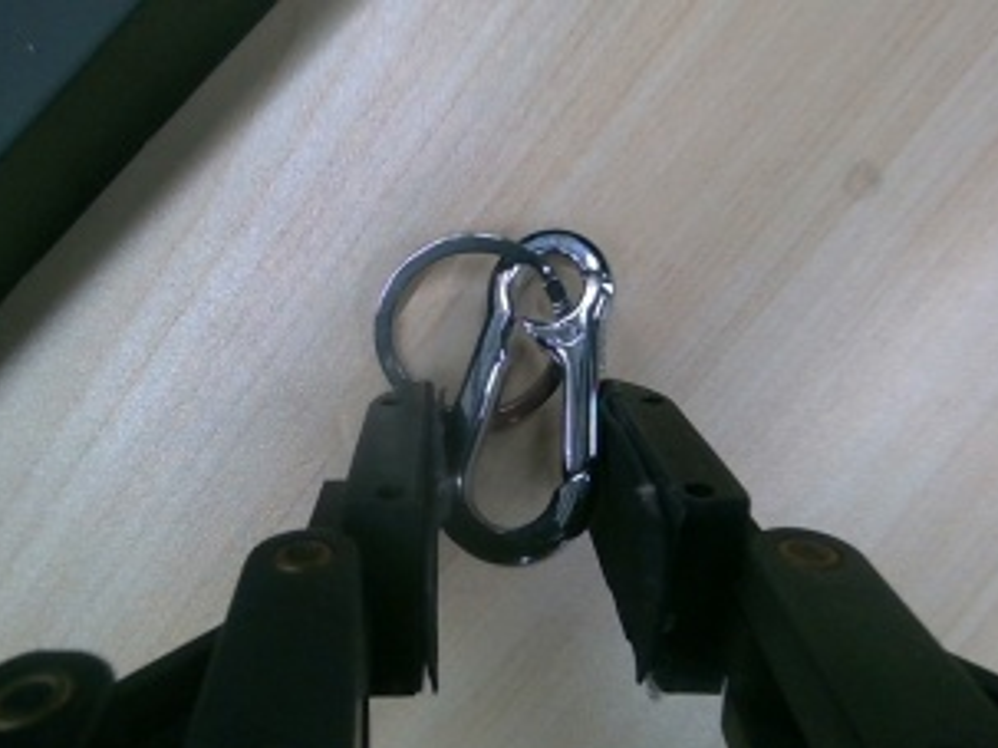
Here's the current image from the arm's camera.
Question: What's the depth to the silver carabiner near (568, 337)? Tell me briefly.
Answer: That's 3.6 in.

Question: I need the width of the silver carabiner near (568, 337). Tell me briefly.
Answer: 0.7 in, roughly.

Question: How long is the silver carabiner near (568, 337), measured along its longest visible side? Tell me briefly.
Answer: Best guess, 1.9 in.

